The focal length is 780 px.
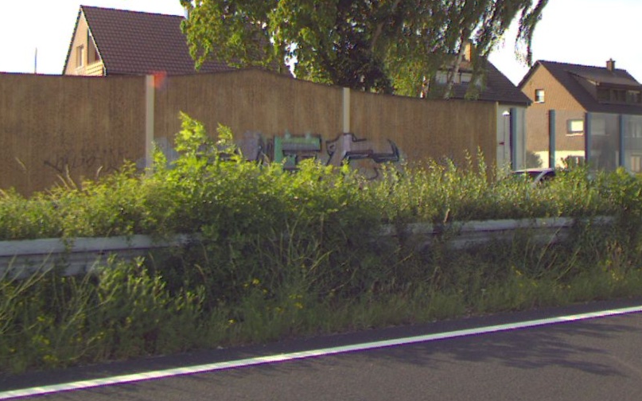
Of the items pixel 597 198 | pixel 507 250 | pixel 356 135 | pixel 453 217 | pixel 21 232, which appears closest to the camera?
pixel 21 232

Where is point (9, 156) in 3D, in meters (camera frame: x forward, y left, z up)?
(17.71, 7.18, 0.98)

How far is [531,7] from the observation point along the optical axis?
30140 millimetres

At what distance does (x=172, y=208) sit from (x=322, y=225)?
58.7 inches

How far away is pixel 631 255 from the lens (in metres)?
9.84

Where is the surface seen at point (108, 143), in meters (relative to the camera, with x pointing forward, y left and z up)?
(18.97, 5.23, 1.35)

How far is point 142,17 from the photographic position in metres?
44.9

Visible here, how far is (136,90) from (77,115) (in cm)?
160

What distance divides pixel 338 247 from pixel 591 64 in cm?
6522

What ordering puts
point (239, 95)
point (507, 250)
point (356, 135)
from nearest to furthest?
1. point (507, 250)
2. point (239, 95)
3. point (356, 135)

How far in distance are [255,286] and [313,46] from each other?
21.9 m

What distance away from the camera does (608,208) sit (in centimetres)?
989

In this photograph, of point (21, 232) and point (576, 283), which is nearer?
point (21, 232)

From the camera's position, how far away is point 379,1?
1148 inches

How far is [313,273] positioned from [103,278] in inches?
90.0

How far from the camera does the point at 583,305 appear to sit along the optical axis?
756 centimetres

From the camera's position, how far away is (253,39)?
2777 cm

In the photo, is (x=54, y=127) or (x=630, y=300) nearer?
(x=630, y=300)

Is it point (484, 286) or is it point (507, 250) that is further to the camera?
point (507, 250)

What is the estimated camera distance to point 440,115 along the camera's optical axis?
24.8 metres

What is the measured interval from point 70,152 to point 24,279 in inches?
514

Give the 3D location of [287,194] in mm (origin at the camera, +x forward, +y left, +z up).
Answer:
(7755, 334, 58)

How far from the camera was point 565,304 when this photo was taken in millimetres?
7629
